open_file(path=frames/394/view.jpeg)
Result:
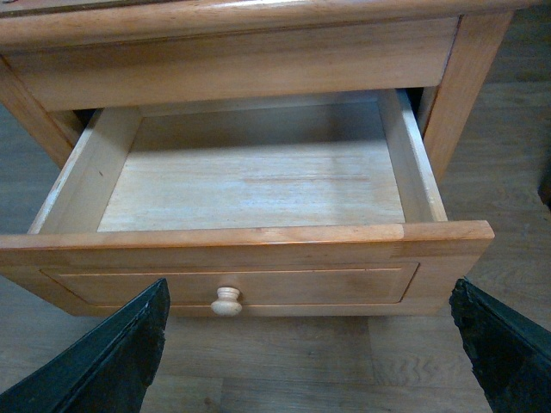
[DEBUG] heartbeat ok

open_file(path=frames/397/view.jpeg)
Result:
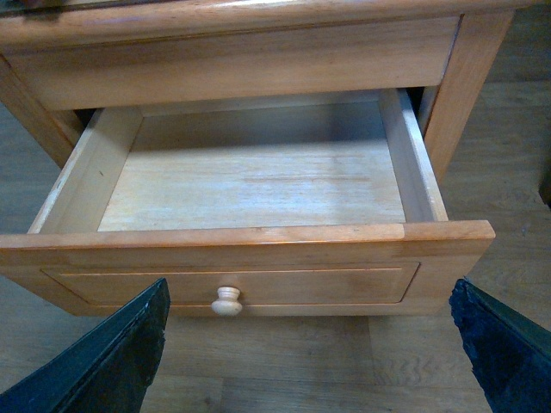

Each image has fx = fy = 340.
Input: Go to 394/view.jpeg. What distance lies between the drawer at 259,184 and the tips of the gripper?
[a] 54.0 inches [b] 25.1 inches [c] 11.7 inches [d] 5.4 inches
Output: [c]
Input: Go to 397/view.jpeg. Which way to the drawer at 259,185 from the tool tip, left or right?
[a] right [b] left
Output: [b]
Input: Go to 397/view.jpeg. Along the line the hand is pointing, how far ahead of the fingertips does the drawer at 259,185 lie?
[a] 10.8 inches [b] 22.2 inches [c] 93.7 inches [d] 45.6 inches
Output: [a]
